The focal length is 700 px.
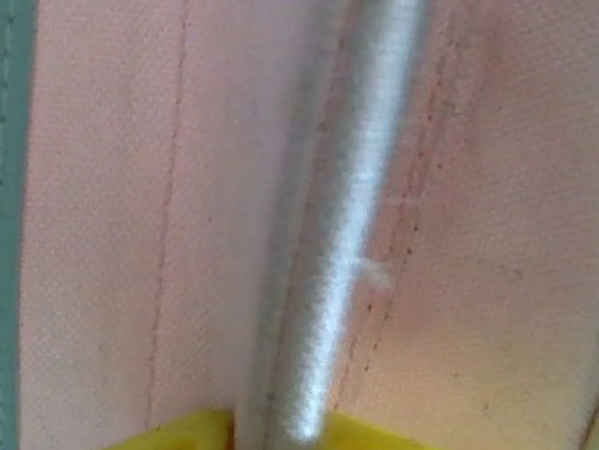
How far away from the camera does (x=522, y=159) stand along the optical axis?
0.096 metres

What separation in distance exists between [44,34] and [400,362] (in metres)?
0.068

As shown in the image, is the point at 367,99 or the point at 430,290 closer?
the point at 367,99

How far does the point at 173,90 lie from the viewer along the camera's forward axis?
3.59 inches

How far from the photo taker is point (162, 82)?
0.091m

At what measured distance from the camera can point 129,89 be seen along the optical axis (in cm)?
9.2

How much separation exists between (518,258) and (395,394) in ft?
0.088

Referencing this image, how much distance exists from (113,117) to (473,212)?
0.052m

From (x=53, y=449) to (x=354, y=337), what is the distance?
0.052 meters

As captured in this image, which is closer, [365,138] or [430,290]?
[365,138]

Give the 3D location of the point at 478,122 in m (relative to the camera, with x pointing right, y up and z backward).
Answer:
(0.024, 0.014, -0.095)

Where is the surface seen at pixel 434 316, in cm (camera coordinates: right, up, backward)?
(1.9, -1.3, -10.3)

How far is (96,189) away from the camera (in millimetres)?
96

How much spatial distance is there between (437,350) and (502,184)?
0.026 metres

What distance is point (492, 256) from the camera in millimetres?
100

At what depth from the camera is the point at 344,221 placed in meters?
0.073

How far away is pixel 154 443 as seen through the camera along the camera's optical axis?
0.080 m

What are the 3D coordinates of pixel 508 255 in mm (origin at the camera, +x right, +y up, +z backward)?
(29, -4, -100)

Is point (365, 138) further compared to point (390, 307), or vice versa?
point (390, 307)

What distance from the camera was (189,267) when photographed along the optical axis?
0.097 metres
